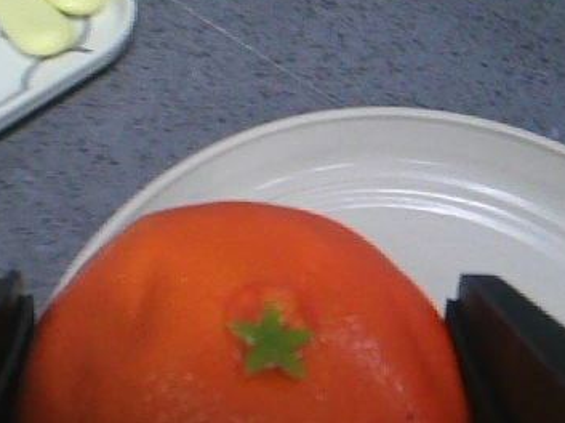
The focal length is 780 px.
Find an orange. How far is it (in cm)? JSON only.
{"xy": [244, 399], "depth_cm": 8.3}
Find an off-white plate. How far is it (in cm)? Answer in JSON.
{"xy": [456, 194], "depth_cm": 24.4}
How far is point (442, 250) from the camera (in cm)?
23.9
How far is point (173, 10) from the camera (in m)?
0.313
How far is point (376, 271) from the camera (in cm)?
10.2
